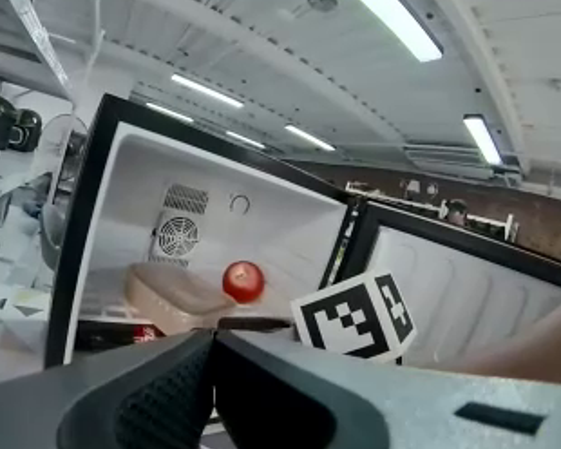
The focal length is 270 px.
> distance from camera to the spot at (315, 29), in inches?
about 91.1 inches
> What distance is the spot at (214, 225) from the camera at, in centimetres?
about 55.4 centimetres
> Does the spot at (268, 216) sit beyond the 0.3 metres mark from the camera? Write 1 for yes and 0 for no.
1
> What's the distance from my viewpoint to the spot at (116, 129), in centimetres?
about 21.7 centimetres
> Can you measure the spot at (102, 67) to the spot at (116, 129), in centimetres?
about 496.1 centimetres
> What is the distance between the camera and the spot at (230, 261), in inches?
about 23.4 inches
